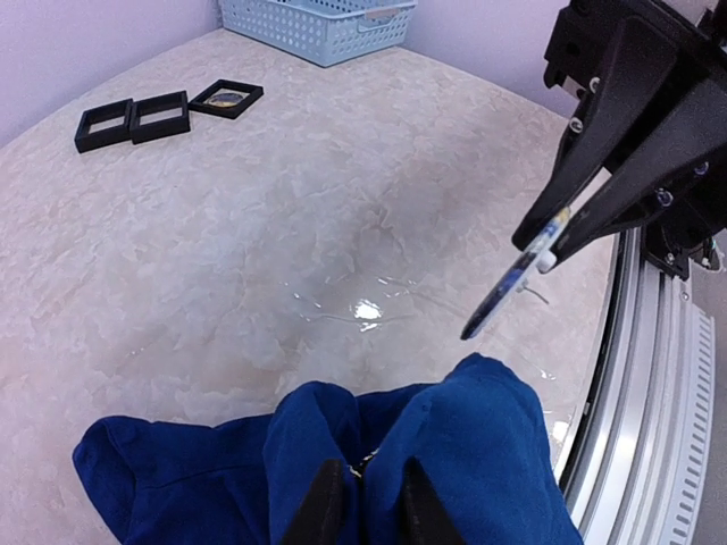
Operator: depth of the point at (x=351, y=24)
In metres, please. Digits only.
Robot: 0.482
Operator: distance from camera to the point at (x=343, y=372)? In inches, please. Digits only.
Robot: 10.1
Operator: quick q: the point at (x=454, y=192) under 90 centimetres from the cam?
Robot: Yes.
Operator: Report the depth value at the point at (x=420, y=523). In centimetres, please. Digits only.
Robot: 6.6
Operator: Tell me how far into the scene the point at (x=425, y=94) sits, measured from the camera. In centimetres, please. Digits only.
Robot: 49.8
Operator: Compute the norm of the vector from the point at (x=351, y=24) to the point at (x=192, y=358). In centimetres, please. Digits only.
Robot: 47.4
